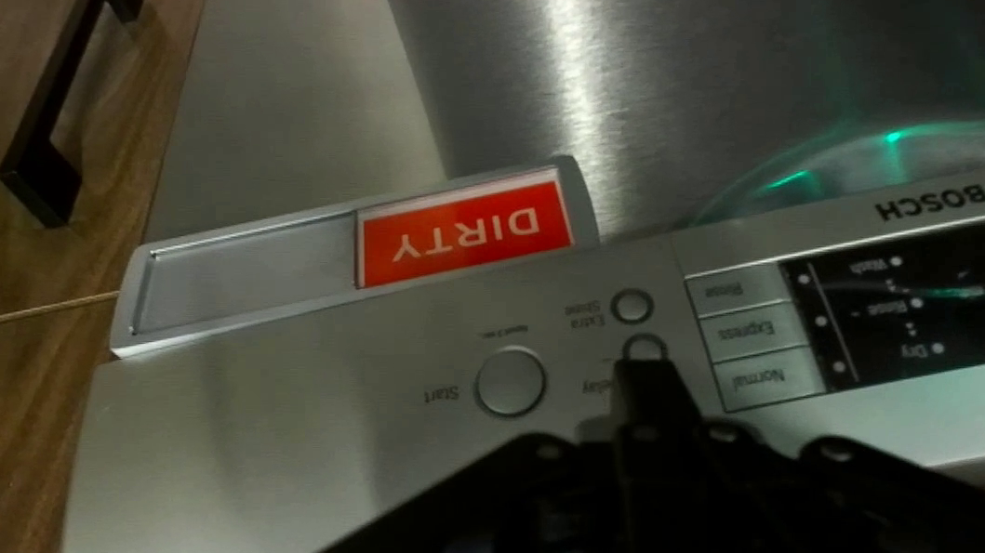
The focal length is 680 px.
What's the overall length of the Normal key? A rough figure will do. Answer in a sentence. Answer: It's 3 centimeters long.
How far from the camera would you say the dish washing machine is? A rough figure will do. Tell me briefly. Answer: Roughly 28 centimeters from the viewpoint.
Does the Start button have a width larger than 1 centimeter? Answer: Yes.
